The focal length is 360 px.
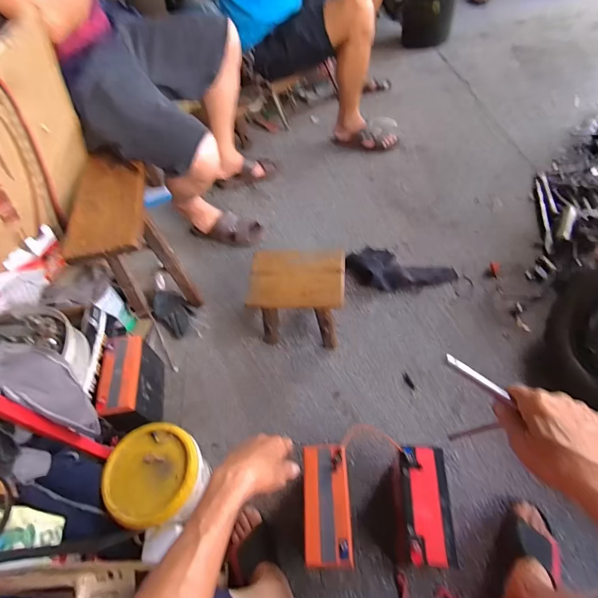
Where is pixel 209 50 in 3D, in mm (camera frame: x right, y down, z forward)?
(-262, -727, 1058)

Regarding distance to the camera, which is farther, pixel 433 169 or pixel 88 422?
pixel 433 169

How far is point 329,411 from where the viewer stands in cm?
88.1

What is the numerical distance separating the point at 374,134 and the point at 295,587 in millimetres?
1490

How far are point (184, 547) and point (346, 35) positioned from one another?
56.37 inches

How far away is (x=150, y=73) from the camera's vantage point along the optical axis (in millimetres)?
1009

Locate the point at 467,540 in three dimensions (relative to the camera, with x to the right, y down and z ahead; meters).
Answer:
(0.333, 0.476, 0.712)

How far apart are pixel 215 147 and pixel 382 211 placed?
2.177 feet

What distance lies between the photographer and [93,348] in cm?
81.5

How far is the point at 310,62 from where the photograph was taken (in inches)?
51.35

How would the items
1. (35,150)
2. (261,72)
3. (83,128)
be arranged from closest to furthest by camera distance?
1. (35,150)
2. (83,128)
3. (261,72)

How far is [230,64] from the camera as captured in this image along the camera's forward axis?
44.79 inches

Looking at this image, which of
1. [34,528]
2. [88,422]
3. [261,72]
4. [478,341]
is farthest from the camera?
[261,72]

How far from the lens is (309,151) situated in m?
1.51

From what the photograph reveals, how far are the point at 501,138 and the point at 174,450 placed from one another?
1.61 metres

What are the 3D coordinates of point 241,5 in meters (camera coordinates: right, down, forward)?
(-0.195, -1.003, 1.235)

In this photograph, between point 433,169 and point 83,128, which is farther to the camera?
point 433,169

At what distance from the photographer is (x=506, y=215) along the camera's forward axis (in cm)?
121.6

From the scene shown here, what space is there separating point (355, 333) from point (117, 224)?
0.63 m

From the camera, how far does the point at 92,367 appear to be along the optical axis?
789 mm

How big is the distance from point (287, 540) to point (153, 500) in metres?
0.28

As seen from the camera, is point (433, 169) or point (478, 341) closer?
point (478, 341)

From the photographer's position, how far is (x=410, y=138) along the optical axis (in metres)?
1.59
